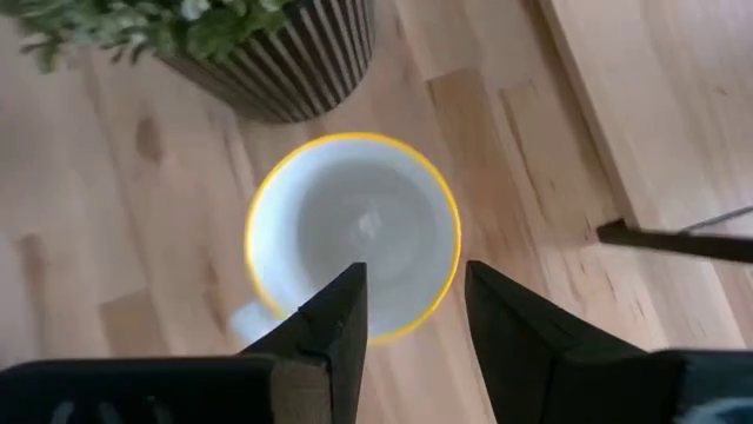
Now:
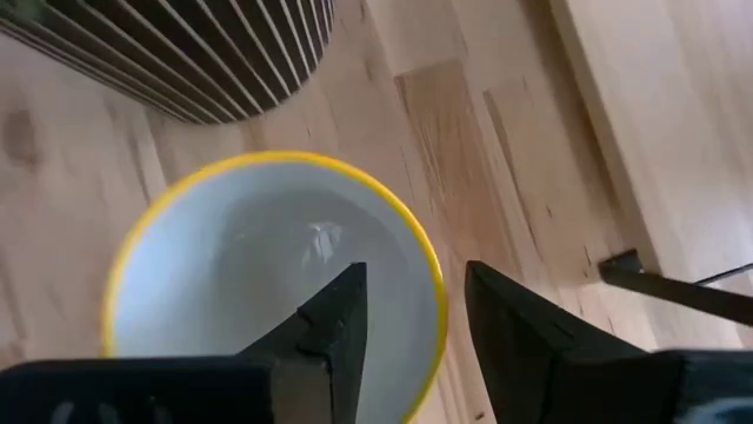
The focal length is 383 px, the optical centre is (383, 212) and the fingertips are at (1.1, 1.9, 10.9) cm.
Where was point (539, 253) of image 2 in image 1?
[546, 220]
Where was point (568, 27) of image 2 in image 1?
[559, 36]
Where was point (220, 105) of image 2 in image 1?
[294, 108]
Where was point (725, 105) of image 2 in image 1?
[692, 100]
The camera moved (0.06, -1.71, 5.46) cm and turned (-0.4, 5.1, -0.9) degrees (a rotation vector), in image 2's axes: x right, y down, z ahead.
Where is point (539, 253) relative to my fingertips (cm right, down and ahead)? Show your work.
Match in image 1: (546, 220)
Lens distortion: small
Without the rotation = (546, 220) rotated by (0.4, -5.1, 0.9) degrees = (507, 219)
Disparity in y = 219 - 253 = -34 px
Pixels from centre = 219 - 212 = 7 px
Depth = (focal length * move down - pixels from centre * move ahead) / disparity = (383 * (-1.71) - 7 * 5.46) / (-34) = (-654.93 - 38.22) / (-34) = -693.15 / (-34) = 20.4 cm
Right of the camera = (x - centre x) * depth / focal length = (539 - 383) * 20.4 / 383 = 8.3 cm
Down from the camera = (y - centre y) * depth / focal length = (253 - 212) * 20.4 / 383 = 2.2 cm
From the fingertips = (right, down, depth) - fingertips = (8.3, 2.2, 20.4) - (1.1, 1.9, 10.9) = (7.2, 0.3, 9.5) cm
Between the fingers? no
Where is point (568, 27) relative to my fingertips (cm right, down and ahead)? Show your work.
Match in image 1: (559, 36)
Lens distortion: small
Without the rotation = (559, 36) rotated by (0.4, -5.1, 0.9) degrees = (522, 42)
Disparity in x = 522 - 568 = -46 px
Pixels from centre = 522 - 383 = 139 px
Depth = (focal length * move right - pixels from centre * move ahead) / disparity = (383 * 0.06 - 139 * 5.46) / (-46) = (22.98 - 758.94) / (-46) = -735.96 / (-46) = 16.0 cm
Right of the camera = (x - centre x) * depth / focal length = (568 - 383) * 16.0 / 383 = 7.7 cm
Down from the camera = (y - centre y) * depth / focal length = (27 - 212) * 16.0 / 383 = -7.7 cm
From the fingertips = (right, down, depth) - fingertips = (7.7, -7.7, 16.0) - (1.1, 1.9, 10.9) = (6.6, -9.6, 5.1) cm
Between the fingers? no
